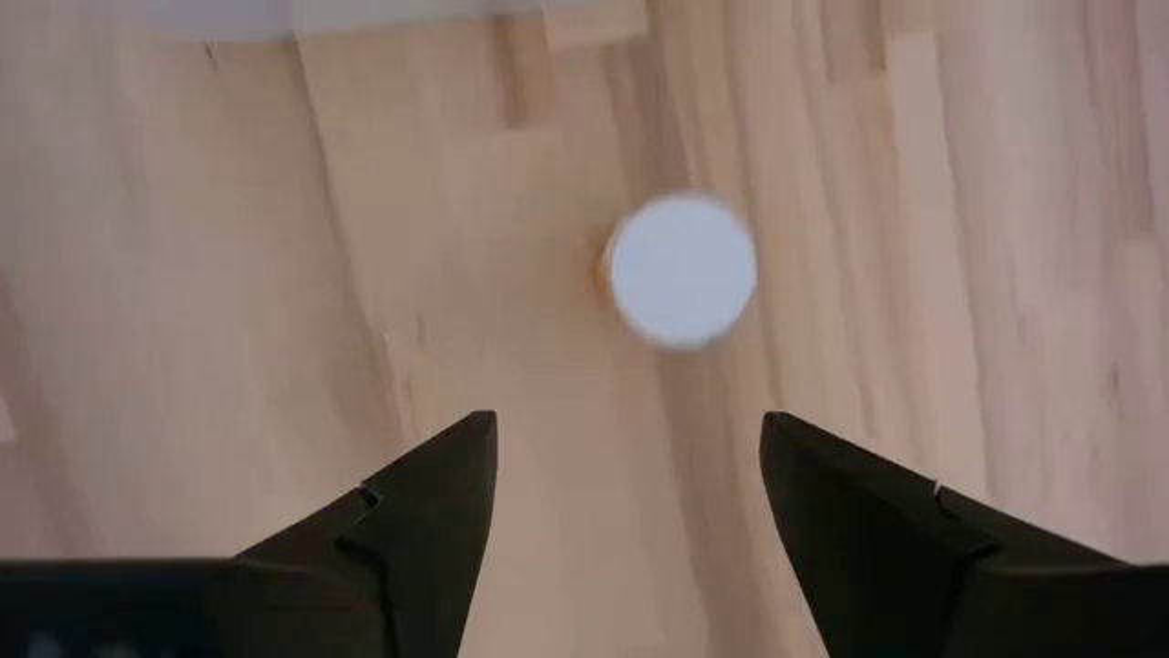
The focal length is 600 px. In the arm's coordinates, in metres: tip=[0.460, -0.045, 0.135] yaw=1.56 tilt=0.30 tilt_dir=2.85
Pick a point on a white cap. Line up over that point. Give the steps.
White cap: at (680, 271)
Going straight down, the gripper lands at: (578, 354)
Gap right in the image ≈ 0.026 m
Gap up in the image ≈ 0.032 m
Image right, in the arm's axes = (cos(yaw), sin(yaw)) = (cos(1.56), sin(1.56)) = (0.011, 1.000)
Image up, in the arm's axes = (-sin(yaw), cos(yaw)) = (-1.000, 0.011)
Move = gap right · image right + gap up · image up = 0.026 · (0.011, 1.000) + 0.032 · (-1.000, 0.011) = (-0.032, 0.026) m
Goal = tip + move = (0.460, -0.045) + (-0.032, 0.026) = (0.428, -0.019) m
Distance to move = √((-0.032)² + 0.026²) = 0.041 m
Lined up to begin with (within 0.02 m)? 0.041 ≥ 0.02, so no
